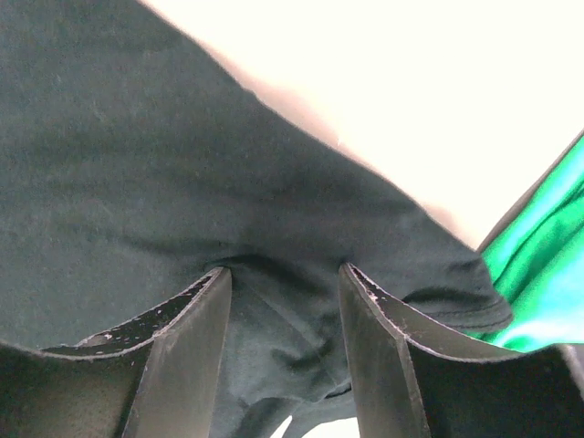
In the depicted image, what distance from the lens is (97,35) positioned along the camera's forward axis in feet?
0.361

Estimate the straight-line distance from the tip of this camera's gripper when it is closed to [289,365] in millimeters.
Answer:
53

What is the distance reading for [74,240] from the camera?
0.132 meters

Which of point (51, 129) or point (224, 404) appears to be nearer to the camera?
point (51, 129)

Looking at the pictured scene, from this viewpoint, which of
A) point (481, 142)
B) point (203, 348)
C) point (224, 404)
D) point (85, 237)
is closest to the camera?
point (203, 348)

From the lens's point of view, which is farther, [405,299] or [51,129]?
[405,299]

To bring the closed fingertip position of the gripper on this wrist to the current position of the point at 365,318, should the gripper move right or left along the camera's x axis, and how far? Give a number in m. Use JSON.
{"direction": "right", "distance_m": 0.024}

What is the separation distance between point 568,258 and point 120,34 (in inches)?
7.66

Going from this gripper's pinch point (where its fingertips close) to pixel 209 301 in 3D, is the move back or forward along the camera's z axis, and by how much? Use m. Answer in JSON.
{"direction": "back", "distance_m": 0.040}

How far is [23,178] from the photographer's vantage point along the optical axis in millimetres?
122

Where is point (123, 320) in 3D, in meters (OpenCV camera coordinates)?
(-0.070, 0.041, 0.147)

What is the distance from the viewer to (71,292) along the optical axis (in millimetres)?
139

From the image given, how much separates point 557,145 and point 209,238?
0.526 feet

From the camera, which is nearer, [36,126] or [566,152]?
[36,126]

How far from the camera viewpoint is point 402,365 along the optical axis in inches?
2.66

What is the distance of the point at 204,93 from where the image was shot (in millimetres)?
121

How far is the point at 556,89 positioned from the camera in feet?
0.492

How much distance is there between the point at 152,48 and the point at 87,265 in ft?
0.273

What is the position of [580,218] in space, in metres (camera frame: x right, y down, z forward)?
(0.129, -0.002, 0.157)

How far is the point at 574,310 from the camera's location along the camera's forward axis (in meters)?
0.157

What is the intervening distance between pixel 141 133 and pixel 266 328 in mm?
95

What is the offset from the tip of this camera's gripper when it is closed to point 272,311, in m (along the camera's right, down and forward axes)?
(-0.005, 0.019, 0.007)

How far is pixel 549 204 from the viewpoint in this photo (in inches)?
6.48

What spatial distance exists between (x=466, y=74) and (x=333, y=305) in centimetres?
10.9

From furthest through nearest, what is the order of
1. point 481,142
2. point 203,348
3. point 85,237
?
point 481,142
point 85,237
point 203,348

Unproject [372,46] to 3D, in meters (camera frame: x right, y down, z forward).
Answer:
(0.029, -0.063, 0.126)
